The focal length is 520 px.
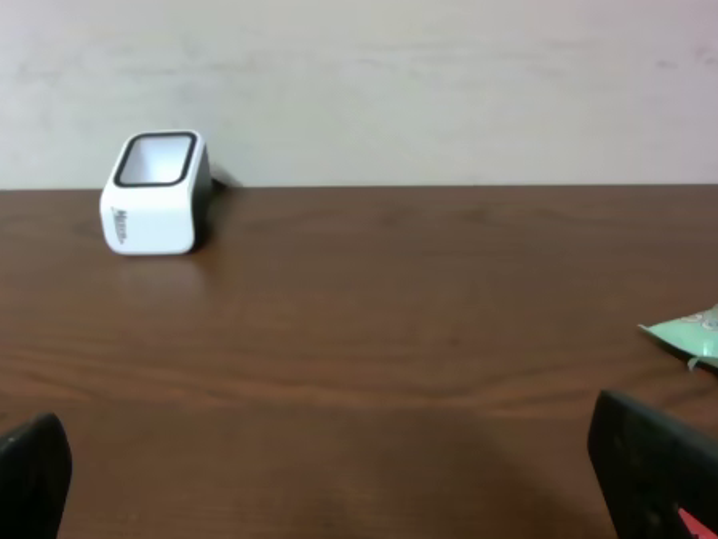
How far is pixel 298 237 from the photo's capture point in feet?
1.695

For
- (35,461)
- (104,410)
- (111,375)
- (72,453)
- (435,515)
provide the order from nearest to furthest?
(35,461) < (435,515) < (72,453) < (104,410) < (111,375)

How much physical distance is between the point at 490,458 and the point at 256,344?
0.176m

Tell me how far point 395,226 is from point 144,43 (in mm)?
337

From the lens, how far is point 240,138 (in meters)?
0.594

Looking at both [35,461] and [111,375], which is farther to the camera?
[111,375]

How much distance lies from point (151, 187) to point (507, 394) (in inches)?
13.74

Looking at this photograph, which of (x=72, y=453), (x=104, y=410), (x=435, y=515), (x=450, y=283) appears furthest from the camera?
(x=450, y=283)

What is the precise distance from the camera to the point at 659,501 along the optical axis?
0.275 feet

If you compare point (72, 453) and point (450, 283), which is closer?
point (72, 453)

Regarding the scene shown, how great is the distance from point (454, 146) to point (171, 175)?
1.013ft

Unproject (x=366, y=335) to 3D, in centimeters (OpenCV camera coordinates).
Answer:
(0.5, 4.8, 38.6)

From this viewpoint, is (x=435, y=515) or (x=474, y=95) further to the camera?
(x=474, y=95)

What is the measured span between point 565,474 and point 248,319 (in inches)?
9.41

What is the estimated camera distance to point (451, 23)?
52.3 centimetres

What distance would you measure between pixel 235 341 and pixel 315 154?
0.959 feet

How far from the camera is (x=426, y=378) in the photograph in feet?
1.144

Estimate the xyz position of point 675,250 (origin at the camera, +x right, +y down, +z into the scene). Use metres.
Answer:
(0.281, -0.018, 0.485)

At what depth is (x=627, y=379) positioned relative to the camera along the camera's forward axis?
13.64 inches

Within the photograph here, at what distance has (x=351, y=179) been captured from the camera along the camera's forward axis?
0.615 meters

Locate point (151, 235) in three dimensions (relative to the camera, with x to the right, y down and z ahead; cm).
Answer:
(-19.6, -3.2, 47.3)

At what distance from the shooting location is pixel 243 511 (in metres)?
0.266

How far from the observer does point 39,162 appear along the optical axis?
0.620m
